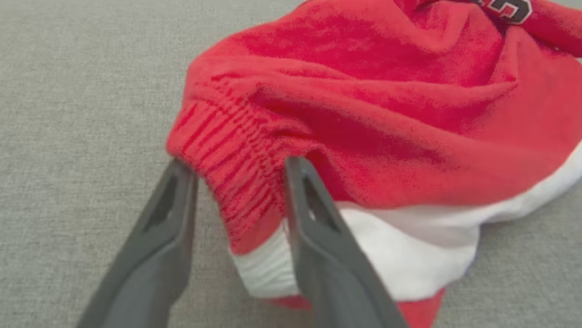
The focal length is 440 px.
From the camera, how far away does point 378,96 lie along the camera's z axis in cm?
15.4

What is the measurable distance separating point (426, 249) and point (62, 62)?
24.4cm

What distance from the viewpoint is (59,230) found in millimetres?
177

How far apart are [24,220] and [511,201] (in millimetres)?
198

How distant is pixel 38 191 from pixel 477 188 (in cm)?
18.2

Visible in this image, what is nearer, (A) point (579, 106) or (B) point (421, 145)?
(B) point (421, 145)

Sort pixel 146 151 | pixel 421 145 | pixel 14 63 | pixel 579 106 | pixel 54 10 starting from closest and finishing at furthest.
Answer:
pixel 421 145 < pixel 146 151 < pixel 579 106 < pixel 14 63 < pixel 54 10

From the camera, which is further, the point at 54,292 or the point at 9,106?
the point at 9,106

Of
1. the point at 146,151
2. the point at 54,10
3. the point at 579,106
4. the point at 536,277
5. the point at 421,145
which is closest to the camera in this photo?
the point at 421,145

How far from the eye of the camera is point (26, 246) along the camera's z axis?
17.1cm

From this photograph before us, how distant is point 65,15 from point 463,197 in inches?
12.31

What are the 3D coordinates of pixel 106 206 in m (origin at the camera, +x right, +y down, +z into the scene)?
(-0.081, 0.019, 0.187)

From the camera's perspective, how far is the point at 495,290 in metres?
0.18

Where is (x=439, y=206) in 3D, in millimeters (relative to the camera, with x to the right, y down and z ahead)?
(50, 14, 152)

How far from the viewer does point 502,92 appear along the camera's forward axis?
0.20 meters

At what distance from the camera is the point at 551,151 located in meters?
0.20

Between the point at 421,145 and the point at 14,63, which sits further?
the point at 14,63

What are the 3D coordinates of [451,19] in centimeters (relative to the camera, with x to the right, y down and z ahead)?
(8.1, -7.3, 22.2)

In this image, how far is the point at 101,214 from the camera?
184 millimetres

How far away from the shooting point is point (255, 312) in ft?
0.54

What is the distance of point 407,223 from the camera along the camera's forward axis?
5.65 inches

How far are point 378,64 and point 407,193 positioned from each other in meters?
0.07

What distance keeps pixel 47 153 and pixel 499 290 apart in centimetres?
21.1
